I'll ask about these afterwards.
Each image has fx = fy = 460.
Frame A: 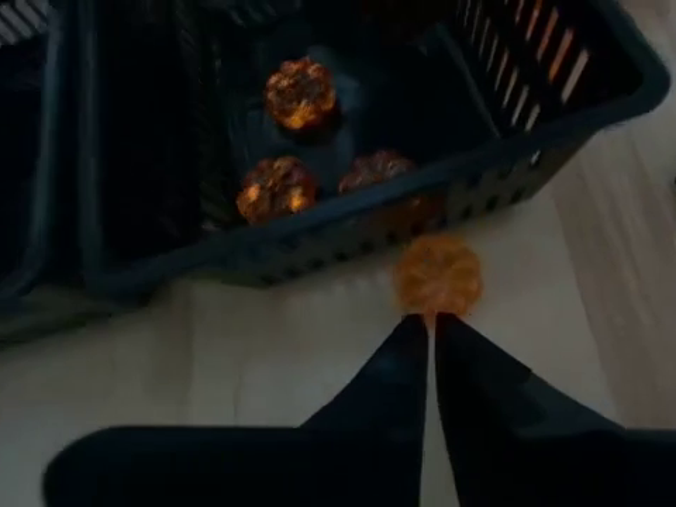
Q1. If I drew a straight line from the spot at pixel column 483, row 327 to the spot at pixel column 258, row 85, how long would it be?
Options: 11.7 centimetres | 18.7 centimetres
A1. 11.7 centimetres

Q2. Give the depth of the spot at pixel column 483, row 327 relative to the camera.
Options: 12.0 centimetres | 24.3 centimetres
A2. 12.0 centimetres

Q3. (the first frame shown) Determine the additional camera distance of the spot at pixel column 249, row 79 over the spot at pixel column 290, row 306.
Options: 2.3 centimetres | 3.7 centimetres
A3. 3.7 centimetres

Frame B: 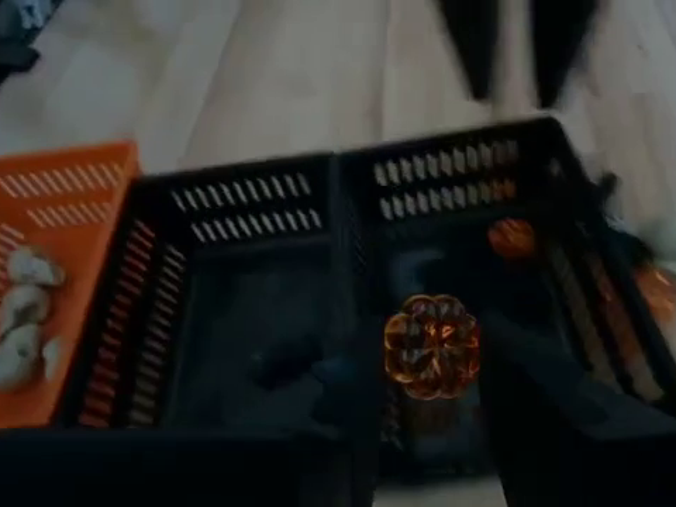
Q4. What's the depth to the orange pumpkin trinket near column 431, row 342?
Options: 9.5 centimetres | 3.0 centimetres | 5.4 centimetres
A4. 9.5 centimetres

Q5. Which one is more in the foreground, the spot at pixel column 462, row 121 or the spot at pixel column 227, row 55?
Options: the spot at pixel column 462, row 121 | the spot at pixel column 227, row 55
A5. the spot at pixel column 462, row 121

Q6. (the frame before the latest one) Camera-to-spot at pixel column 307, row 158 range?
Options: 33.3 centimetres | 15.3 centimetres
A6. 15.3 centimetres

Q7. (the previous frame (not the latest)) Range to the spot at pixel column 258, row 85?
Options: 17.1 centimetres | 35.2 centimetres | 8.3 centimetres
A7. 17.1 centimetres

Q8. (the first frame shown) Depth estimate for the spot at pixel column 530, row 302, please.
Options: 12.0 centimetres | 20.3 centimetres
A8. 12.0 centimetres

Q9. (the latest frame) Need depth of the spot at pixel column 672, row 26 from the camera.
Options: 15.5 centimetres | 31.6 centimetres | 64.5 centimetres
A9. 31.6 centimetres

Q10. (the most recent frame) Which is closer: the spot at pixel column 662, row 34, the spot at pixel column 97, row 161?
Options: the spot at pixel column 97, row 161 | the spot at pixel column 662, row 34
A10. the spot at pixel column 97, row 161

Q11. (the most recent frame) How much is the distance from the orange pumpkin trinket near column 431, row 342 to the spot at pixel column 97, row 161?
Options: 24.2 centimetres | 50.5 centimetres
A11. 24.2 centimetres

